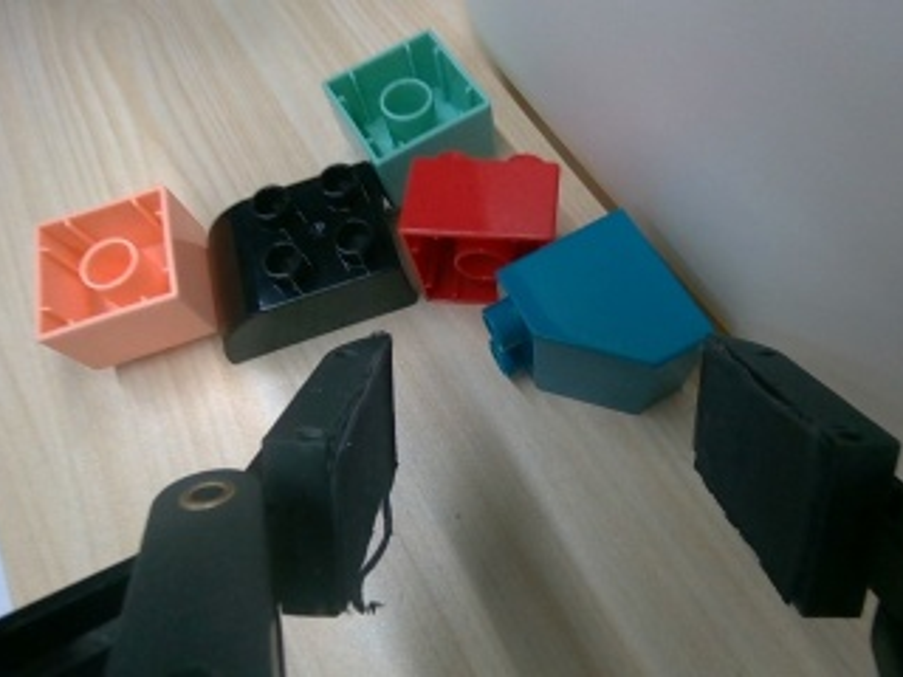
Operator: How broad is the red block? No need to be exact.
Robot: Roughly 31 millimeters
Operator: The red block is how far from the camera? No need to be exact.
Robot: Roughly 122 millimeters
